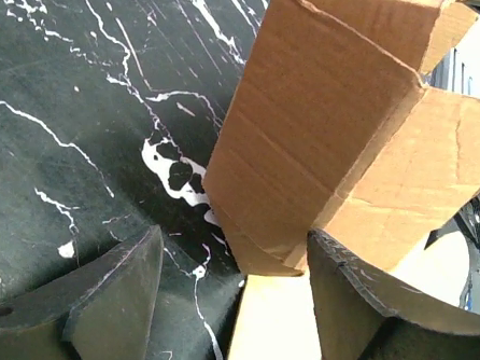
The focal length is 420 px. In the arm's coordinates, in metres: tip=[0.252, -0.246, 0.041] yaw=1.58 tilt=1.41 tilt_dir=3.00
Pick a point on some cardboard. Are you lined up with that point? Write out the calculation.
Cardboard: pixel (337, 142)
Where the gripper would land if it went straight down: (174, 260)
Offset right in the picture ≈ -0.001 m
Offset up in the picture ≈ 0.018 m
Picture right, in the arm's axes = (cos(yaw), sin(yaw)) = (cos(1.58), sin(1.58)) = (-0.009, 1.000)
Picture up, in the arm's axes = (-sin(yaw), cos(yaw)) = (-1.000, -0.009)
Move = offset right × picture right + offset up × picture up = -0.001 × (-0.009, 1.000) + 0.018 × (-1.000, -0.009) = (-0.018, -0.001) m
Goal = tip + move = (0.252, -0.246) + (-0.018, -0.001) = (0.234, -0.247) m
Distance to move = √((-0.018)² + (-0.001)²) = 0.018 m
Lined up (within 0.02 m)? 0.018 < 0.02, so yes
